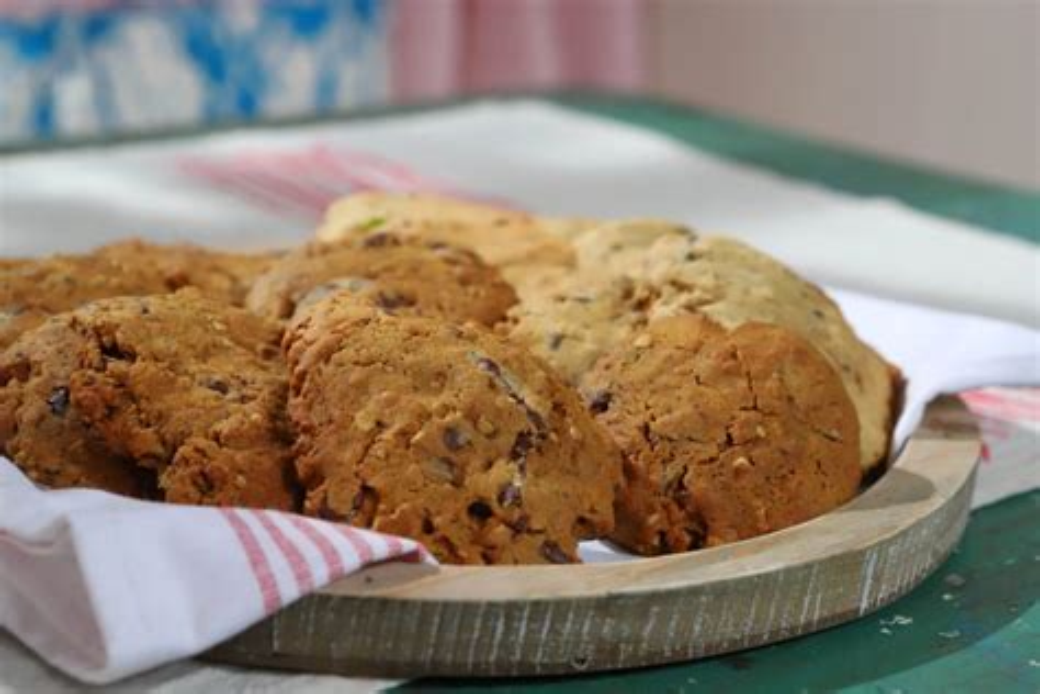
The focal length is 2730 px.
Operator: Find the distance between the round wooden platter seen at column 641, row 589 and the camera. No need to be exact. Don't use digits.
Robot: seventy centimetres
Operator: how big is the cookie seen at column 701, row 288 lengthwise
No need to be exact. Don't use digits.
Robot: twelve centimetres
